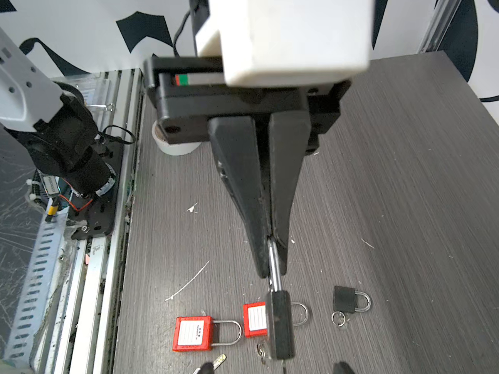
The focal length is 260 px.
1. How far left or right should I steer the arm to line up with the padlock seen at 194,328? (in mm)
Around 103 mm to the left.
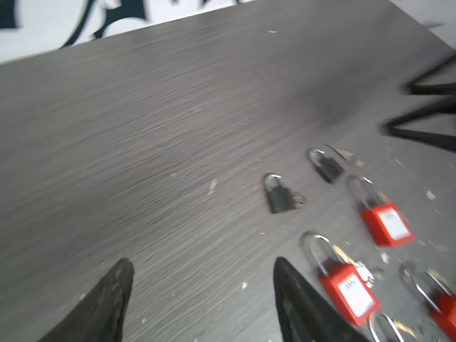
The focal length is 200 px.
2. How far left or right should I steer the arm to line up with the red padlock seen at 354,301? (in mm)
Around 171 mm to the right.
